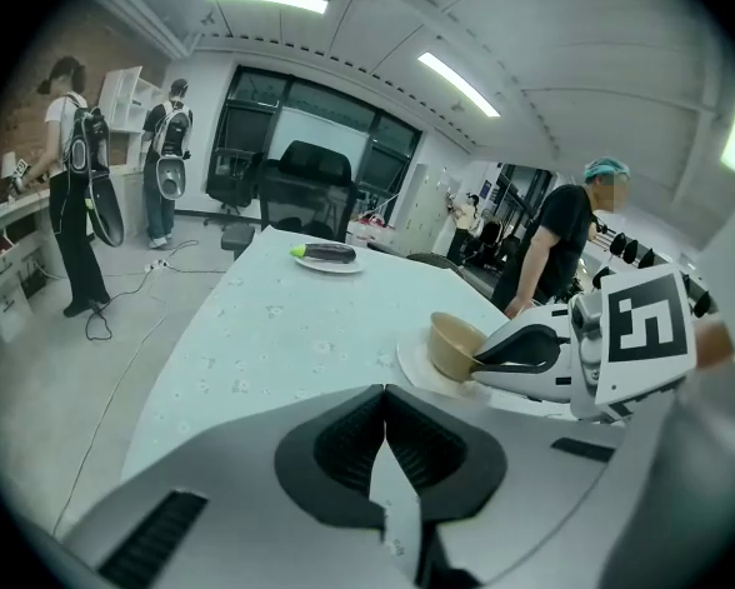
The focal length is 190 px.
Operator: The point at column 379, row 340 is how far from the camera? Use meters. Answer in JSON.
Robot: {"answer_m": 0.263}
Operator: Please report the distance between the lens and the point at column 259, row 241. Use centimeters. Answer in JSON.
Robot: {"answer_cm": 40.9}
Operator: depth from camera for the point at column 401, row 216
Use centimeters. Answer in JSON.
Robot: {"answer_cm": 353.9}
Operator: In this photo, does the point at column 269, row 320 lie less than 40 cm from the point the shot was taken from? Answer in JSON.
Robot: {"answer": true}
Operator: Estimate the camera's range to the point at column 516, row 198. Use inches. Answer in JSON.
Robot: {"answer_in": 175.6}
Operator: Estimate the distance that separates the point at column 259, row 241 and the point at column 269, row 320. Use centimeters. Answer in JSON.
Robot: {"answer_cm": 27.2}
